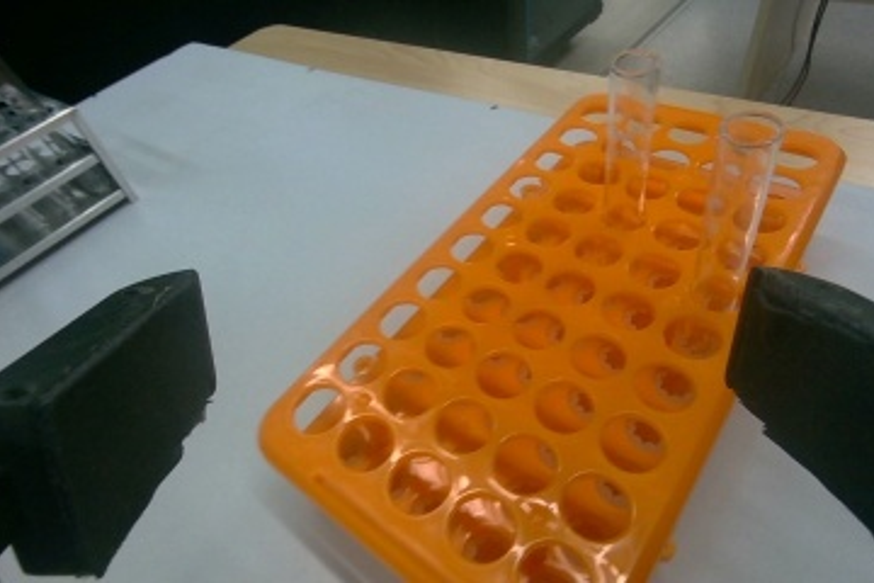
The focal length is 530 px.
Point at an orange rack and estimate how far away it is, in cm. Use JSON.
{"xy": [494, 428], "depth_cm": 16.4}
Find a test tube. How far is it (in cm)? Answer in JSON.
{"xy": [751, 127], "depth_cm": 13.7}
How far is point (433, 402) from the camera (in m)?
0.174
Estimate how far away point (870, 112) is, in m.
1.326
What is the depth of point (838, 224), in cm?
25.8
